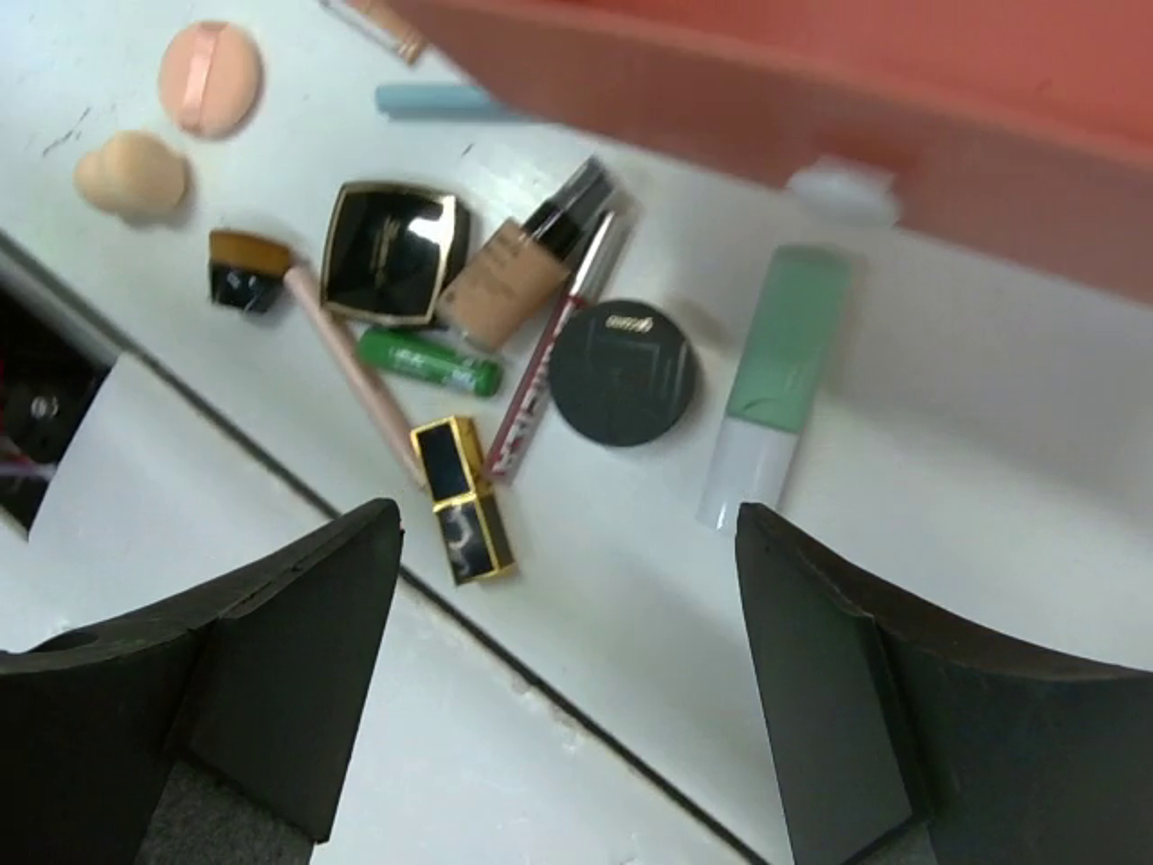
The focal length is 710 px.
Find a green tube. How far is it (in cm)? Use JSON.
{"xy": [409, 355], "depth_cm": 32.5}
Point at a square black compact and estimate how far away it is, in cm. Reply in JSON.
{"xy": [399, 235], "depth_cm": 32.7}
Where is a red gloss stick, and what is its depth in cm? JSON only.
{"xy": [526, 409], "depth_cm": 32.0}
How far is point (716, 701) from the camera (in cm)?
30.6
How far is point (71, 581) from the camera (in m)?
0.389
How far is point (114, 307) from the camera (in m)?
0.389
